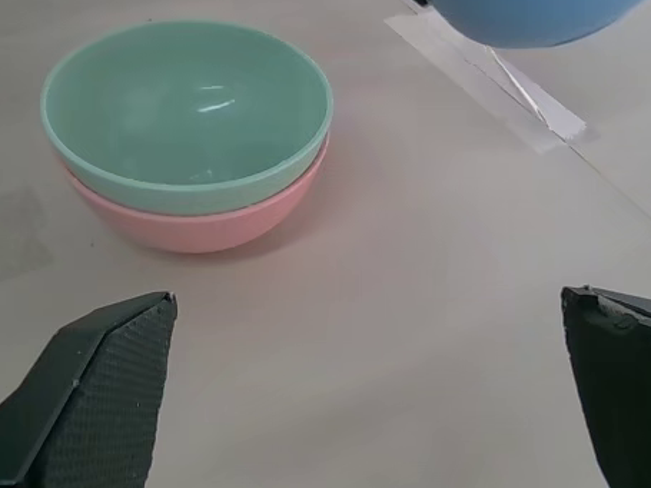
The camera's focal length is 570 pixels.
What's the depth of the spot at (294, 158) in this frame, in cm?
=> 24.2 cm.
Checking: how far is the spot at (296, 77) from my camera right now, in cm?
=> 30.6 cm.
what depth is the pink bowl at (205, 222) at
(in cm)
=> 24.1 cm.
